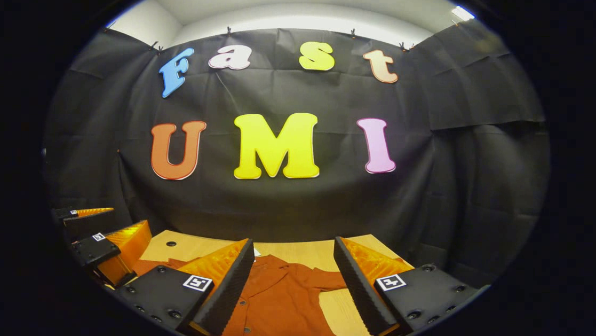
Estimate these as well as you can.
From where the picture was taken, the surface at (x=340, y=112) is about 30.0 in away.
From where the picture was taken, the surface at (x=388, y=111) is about 31.1 in away.
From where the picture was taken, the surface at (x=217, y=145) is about 27.1 in away.
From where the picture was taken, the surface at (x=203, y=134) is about 26.5 in away.
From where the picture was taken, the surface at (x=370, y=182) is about 29.8 in away.
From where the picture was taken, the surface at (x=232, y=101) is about 27.6 in away.
